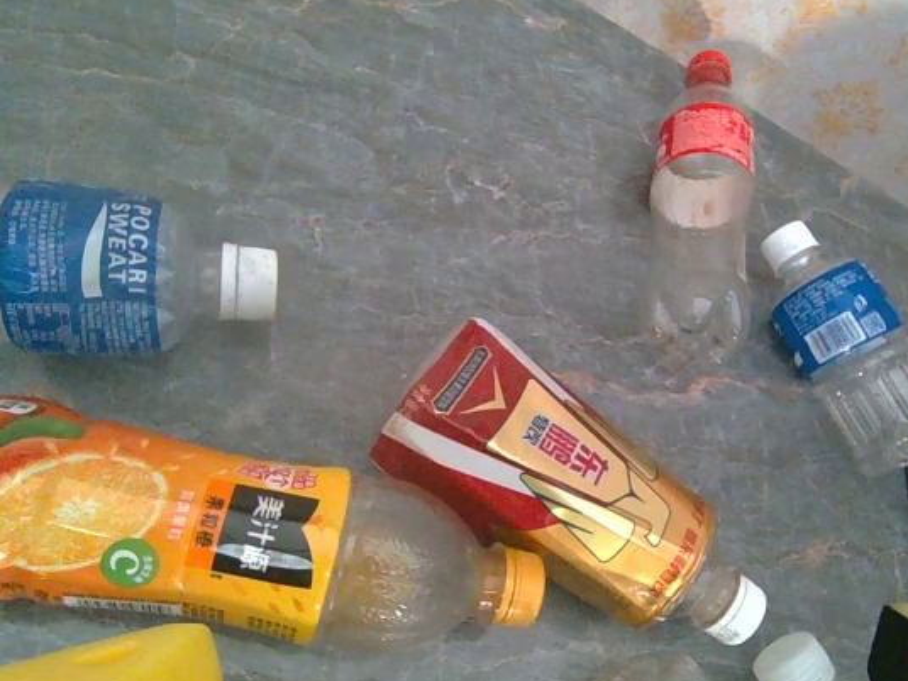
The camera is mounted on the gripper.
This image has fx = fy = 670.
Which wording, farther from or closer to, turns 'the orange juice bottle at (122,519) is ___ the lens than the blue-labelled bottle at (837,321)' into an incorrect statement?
farther from
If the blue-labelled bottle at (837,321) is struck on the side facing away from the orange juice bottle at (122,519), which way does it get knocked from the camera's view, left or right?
left
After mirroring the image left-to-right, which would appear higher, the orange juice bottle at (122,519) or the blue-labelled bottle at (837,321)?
the blue-labelled bottle
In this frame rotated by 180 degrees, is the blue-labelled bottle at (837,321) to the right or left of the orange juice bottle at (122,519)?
left
